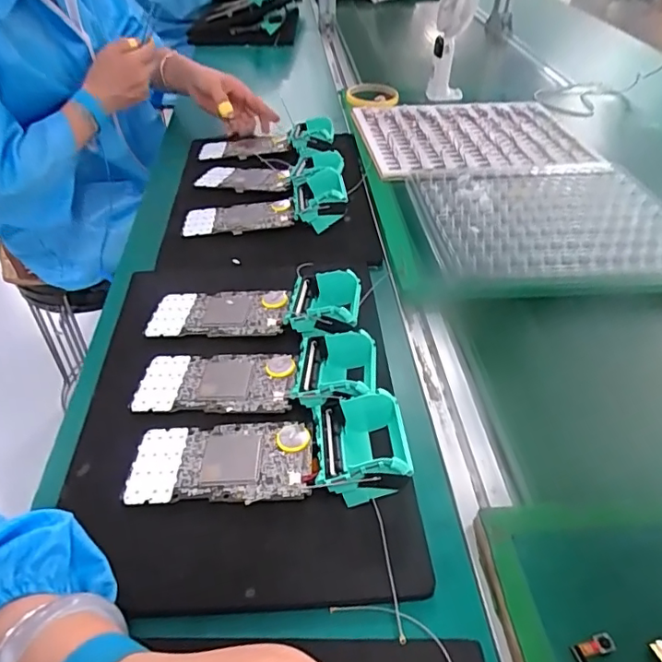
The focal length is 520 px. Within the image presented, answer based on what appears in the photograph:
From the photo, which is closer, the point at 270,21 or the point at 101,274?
the point at 101,274

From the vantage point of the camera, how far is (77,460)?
0.376 metres

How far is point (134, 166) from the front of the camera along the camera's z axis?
88.0 cm

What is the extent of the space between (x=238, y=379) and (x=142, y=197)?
2.027 feet

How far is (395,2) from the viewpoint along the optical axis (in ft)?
6.101

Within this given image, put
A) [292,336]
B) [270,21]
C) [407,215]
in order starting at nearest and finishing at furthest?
[292,336]
[407,215]
[270,21]

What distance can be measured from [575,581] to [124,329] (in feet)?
1.339

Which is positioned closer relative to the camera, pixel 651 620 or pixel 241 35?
pixel 651 620

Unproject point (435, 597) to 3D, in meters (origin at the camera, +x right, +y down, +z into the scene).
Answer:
(0.064, 0.164, 0.315)

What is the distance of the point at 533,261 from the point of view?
1.774 feet

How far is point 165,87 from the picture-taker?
0.883 meters

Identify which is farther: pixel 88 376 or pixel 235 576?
pixel 88 376

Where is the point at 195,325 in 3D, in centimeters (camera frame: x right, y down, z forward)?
(-12.5, -0.4, 47.6)

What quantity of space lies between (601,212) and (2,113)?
0.742 m

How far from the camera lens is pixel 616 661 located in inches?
10.76

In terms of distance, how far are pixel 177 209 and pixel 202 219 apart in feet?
0.172

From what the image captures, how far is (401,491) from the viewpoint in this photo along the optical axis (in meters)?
0.343

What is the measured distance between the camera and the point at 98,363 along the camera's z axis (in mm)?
459

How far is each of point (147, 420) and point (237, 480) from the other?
10.0 cm

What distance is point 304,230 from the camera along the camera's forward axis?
0.604m

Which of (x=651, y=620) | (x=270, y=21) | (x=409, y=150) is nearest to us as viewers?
(x=651, y=620)

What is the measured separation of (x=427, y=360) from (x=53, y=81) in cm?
67.3

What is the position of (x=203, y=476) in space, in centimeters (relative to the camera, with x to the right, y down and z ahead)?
(-8.9, 10.1, 35.5)
